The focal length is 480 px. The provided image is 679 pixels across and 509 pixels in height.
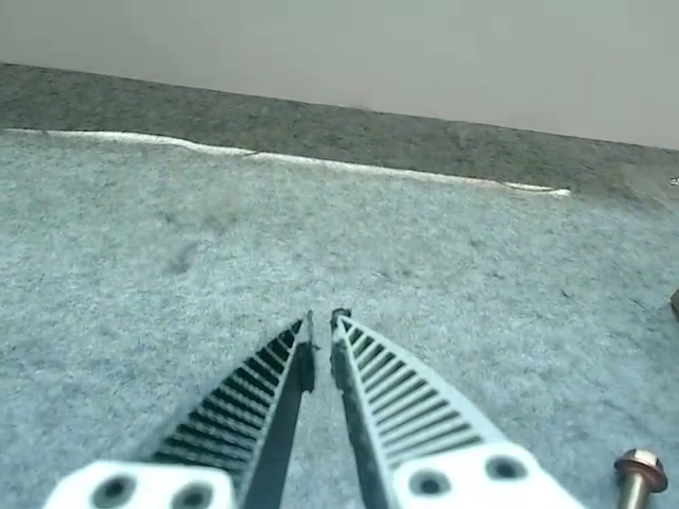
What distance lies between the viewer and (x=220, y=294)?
0.859 ft

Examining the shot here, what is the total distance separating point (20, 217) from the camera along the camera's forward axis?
0.286 metres

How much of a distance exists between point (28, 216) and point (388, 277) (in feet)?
0.722

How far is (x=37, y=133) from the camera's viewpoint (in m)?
0.352

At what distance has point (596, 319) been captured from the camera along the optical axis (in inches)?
11.23

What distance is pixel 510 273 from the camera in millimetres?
306

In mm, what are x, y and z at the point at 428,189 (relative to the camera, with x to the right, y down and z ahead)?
(67, -49, 364)

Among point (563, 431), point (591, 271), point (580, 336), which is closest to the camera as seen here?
point (563, 431)

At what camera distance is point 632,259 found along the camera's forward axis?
333 millimetres

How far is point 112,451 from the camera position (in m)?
0.195

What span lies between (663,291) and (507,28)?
24.2 centimetres

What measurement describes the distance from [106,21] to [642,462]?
1.570 feet

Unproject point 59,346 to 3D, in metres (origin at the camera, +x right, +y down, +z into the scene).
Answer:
(-0.133, 0.044, 0.227)

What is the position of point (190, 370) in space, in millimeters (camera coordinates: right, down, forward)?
(-71, 55, 227)

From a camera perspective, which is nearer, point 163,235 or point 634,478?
point 634,478

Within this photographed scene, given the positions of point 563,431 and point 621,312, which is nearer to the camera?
point 563,431

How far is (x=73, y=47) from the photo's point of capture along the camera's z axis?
41.9cm

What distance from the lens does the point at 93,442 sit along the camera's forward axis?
197mm

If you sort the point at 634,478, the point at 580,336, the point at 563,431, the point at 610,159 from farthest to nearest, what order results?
the point at 610,159
the point at 580,336
the point at 563,431
the point at 634,478

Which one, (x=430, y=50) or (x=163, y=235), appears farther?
(x=430, y=50)

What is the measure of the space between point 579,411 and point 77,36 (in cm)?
47.0

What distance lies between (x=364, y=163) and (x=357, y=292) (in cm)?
13.9

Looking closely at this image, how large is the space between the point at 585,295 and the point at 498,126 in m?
0.215
